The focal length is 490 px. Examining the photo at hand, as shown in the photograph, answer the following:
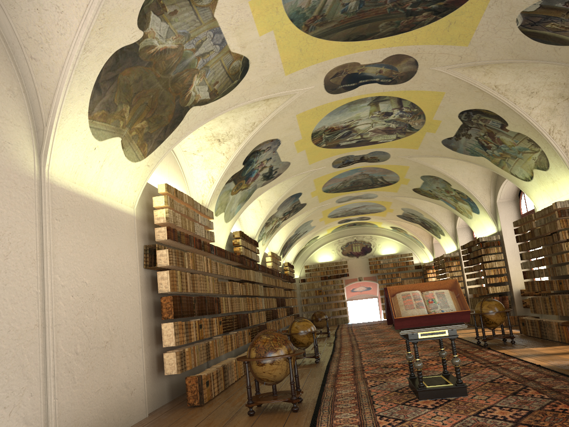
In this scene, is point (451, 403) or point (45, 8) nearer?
point (45, 8)

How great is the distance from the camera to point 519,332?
17.7 m

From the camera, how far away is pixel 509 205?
21275 mm

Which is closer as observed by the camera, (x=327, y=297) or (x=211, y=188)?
(x=211, y=188)

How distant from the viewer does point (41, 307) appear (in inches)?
272

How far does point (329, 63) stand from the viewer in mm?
11826

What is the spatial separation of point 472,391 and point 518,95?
831cm

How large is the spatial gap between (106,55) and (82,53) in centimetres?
48

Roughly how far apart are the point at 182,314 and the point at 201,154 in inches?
204

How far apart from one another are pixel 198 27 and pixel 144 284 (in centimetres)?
536

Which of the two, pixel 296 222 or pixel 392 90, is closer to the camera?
pixel 392 90

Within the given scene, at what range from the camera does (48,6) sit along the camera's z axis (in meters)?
6.66

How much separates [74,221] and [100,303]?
1497 millimetres

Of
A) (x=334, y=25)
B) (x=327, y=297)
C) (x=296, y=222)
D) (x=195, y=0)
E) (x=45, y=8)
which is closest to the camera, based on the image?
(x=45, y=8)

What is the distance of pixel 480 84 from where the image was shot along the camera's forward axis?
12881 millimetres

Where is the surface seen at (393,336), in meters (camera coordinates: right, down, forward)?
(4.74, 4.92, 21.39)

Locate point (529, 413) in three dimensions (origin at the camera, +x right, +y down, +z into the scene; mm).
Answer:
(3335, 2589, 6698)

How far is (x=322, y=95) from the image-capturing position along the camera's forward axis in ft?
44.3

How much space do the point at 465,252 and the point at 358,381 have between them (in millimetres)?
15014

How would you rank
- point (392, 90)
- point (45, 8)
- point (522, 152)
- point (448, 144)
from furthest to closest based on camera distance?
point (448, 144)
point (522, 152)
point (392, 90)
point (45, 8)

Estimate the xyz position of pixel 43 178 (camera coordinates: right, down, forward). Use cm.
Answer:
(-355, -66, 727)

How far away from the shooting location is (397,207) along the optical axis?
30.3 meters

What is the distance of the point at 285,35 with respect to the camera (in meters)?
10.1
